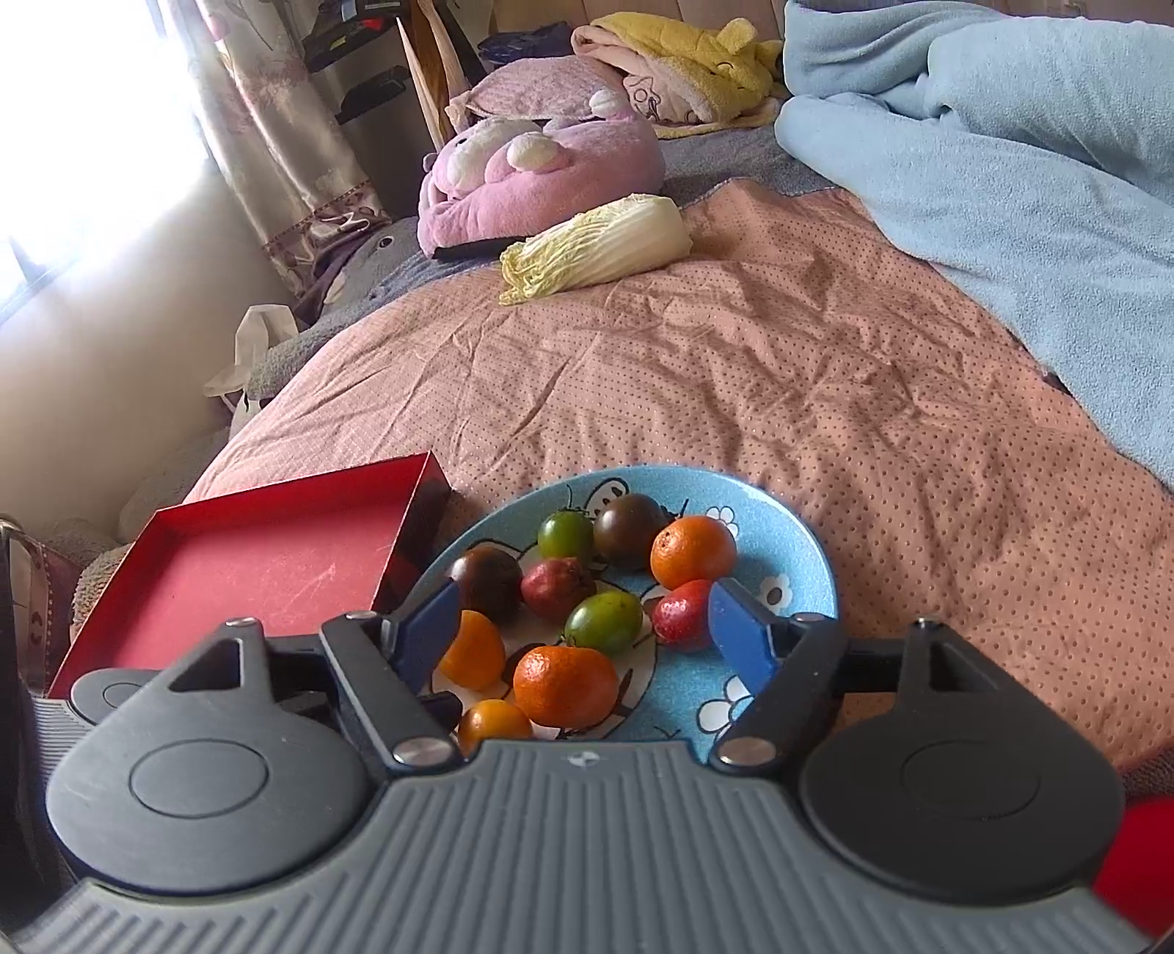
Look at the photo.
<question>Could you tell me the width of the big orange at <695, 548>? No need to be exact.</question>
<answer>I'd say 38 millimeters.</answer>
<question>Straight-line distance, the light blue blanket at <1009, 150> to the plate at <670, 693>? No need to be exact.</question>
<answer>445 millimeters</answer>
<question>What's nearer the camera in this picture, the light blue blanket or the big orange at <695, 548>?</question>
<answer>Should be the big orange.</answer>
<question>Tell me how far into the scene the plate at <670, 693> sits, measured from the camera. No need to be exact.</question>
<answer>That's 210 millimeters.</answer>
